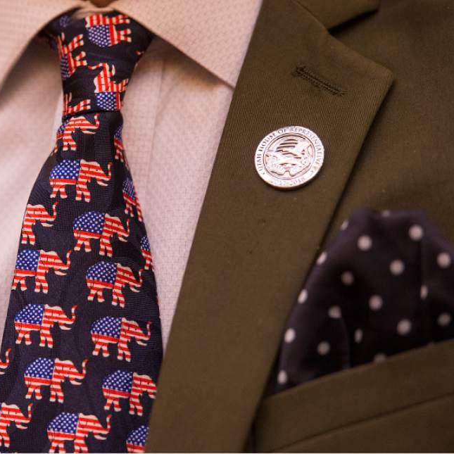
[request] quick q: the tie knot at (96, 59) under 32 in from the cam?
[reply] yes
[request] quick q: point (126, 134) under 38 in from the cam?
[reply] yes
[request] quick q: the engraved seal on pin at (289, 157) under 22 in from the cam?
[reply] yes
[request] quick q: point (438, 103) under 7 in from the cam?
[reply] no
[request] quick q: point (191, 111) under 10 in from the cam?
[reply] no
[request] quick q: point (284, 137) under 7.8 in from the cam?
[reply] no
